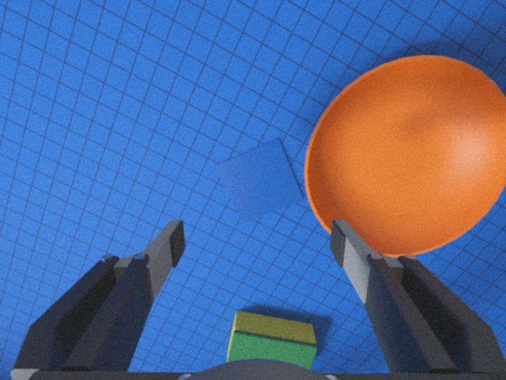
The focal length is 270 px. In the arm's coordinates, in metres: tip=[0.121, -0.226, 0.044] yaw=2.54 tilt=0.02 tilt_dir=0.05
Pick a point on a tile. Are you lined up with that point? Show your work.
Tile: at (259, 181)
Spot straight below the gripper: (259, 178)
Offset right in the picture ≈ 0.001 m
Offset up in the picture ≈ -0.003 m
Picture right, in the arm's axes = (cos(yaw), sin(yaw)) = (cos(2.54), sin(2.54)) = (-0.824, 0.566)
Picture up, in the arm's axes = (-sin(yaw), cos(yaw)) = (-0.566, -0.824)
Move = offset right × picture right + offset up × picture up = 0.001 × (-0.824, 0.566) + (-0.003) × (-0.566, -0.824) = (0.001, 0.003) m
Goal = tip + move = (0.121, -0.226) + (0.001, 0.003) = (0.122, -0.223) m
Distance to move = √(0.001² + 0.003²) = 0.003 m
Lined up (within 0.02 m)? 0.003 < 0.02, so yes
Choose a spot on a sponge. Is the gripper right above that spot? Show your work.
Sponge: at (272, 340)
Spot straight below the gripper: (259, 178)
Offset right in the picture ≈ 0.015 m
Offset up in the picture ≈ -0.188 m
Picture right, in the arm's axes = (cos(yaw), sin(yaw)) = (cos(2.54), sin(2.54)) = (-0.824, 0.566)
Picture up, in the arm's axes = (-sin(yaw), cos(yaw)) = (-0.566, -0.824)
Move = offset right × picture right + offset up × picture up = 0.015 × (-0.824, 0.566) + (-0.188) × (-0.566, -0.824) = (0.094, 0.163) m
Goal = tip + move = (0.121, -0.226) + (0.094, 0.163) = (0.215, -0.063) m
Distance to move = √(0.094² + 0.163²) = 0.188 m
Lined up (within 0.02 m)? 0.188 ≥ 0.02, so no
